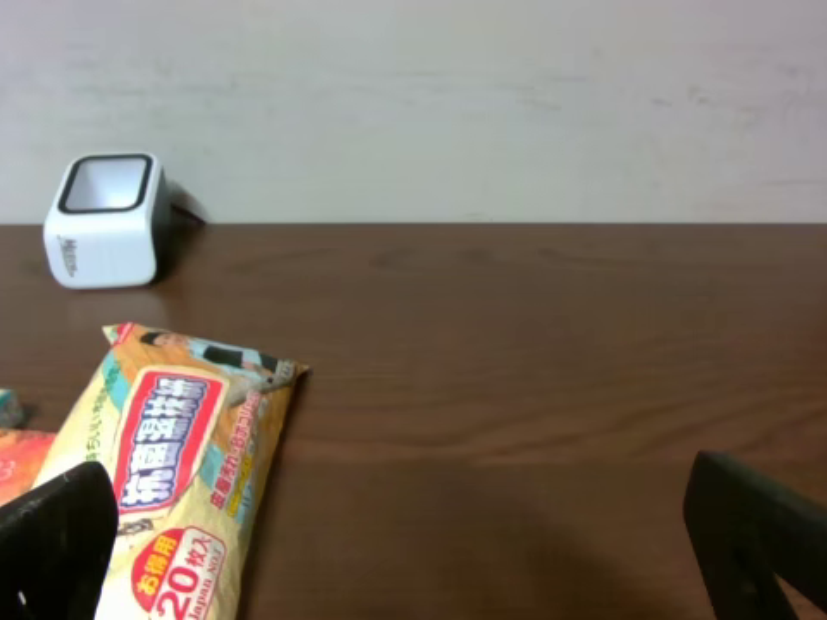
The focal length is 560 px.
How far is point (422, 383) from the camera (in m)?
0.381
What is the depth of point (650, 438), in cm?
33.5
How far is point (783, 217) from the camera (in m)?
0.612
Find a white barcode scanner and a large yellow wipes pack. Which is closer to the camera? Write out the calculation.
White barcode scanner: pixel (107, 224), depth ≈ 46.3 cm
Large yellow wipes pack: pixel (176, 419), depth ≈ 27.4 cm
Comparison: 27.4 < 46.3
Answer: large yellow wipes pack
